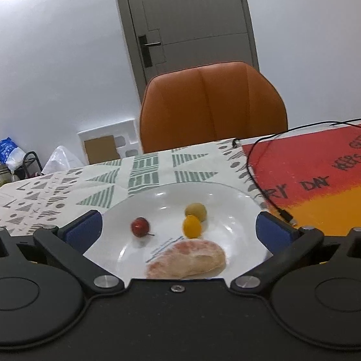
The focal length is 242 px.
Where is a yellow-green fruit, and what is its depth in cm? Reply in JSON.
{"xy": [196, 211], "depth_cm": 29.7}
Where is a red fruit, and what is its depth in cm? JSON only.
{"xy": [140, 226], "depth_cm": 29.1}
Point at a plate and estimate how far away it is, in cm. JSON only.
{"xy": [239, 200], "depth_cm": 28.3}
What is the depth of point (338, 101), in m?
0.81
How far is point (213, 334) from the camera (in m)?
0.04
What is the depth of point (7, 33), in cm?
143.7
